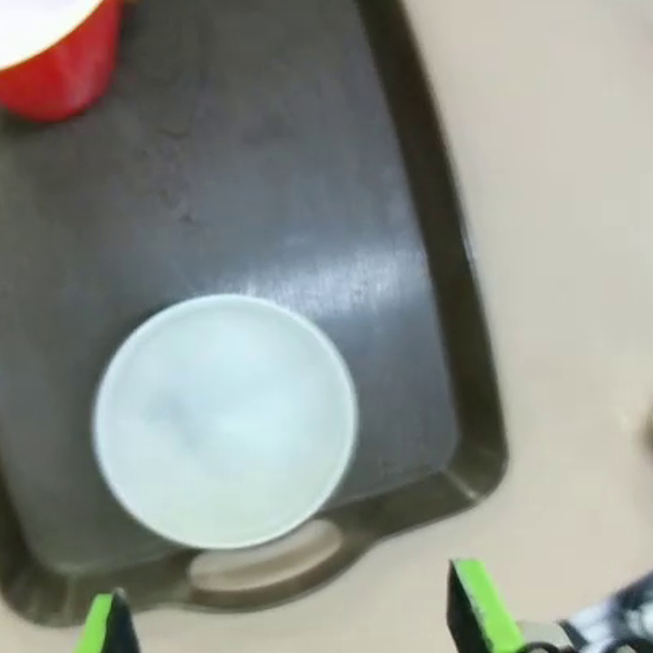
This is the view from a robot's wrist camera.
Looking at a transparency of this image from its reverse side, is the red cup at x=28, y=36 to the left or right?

Right.

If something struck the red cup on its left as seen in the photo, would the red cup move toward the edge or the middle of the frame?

The middle.

